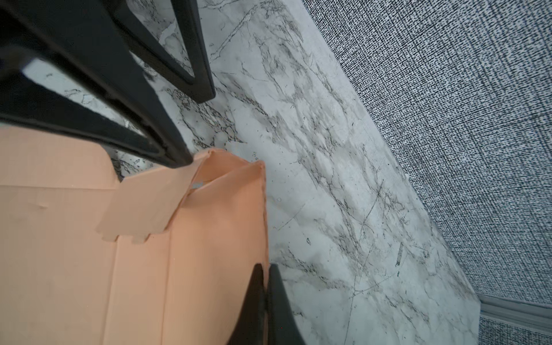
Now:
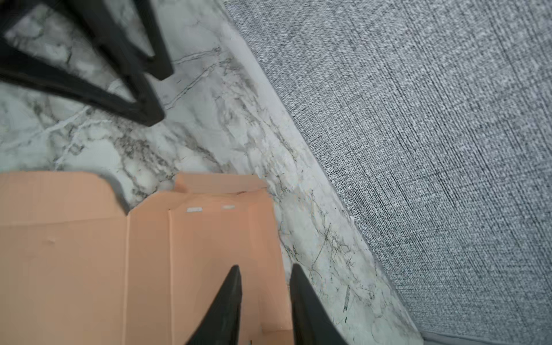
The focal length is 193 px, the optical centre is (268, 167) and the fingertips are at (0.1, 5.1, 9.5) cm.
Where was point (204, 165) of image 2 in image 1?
[254, 117]
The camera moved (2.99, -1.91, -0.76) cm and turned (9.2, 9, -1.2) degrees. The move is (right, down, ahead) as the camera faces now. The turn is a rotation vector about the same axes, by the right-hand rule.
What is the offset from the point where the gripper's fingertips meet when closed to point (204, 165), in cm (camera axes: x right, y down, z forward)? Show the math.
Match in image 1: (254, 117)
Lens distortion: small
Without the rotation = (254, 117) rotated by (-9.2, -9, 1.2) degrees = (224, 148)
Shift in x = 224 - 204 = 20 px
Pixels from centre = 224 - 268 = -44 px
Depth = (focal length * move right - pixels from centre * move ahead) / shift = (193 * 2.99 - (-44) * (-0.76)) / 20 = (577.07 - 33.44) / 20 = 543.63 / 20 = 27.2 cm
Right of the camera = (x - centre x) * depth / focal length = (204 - 268) * 27.2 / 193 = -9.0 cm
Down from the camera = (y - centre y) * depth / focal length = (165 - 167) * 27.2 / 193 = -0.3 cm
Offset = (right, down, depth) - fingertips = (-9.0, -0.3, 27.2) - (0.1, 5.1, 9.5) = (-9.1, -5.4, 17.7) cm
Would the fingertips close on that exact spot? no
